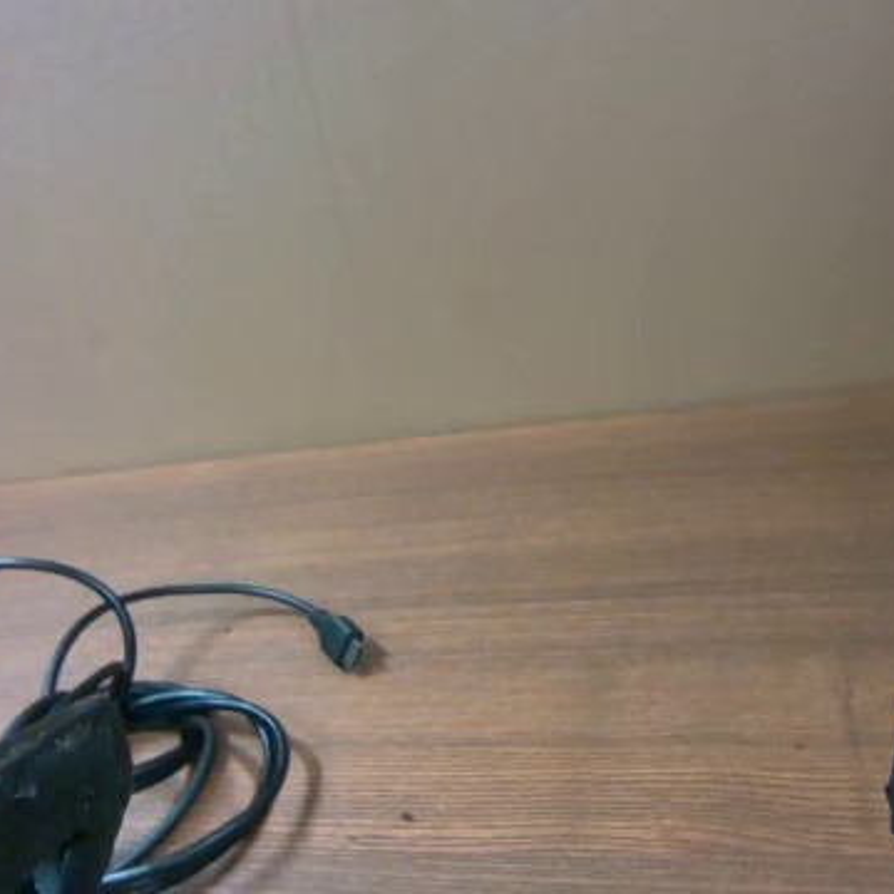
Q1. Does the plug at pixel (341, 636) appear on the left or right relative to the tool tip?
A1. Left

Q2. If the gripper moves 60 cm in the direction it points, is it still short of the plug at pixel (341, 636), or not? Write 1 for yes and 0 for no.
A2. 0

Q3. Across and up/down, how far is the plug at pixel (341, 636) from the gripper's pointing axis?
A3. 9.5 cm to the left, 18.9 cm down

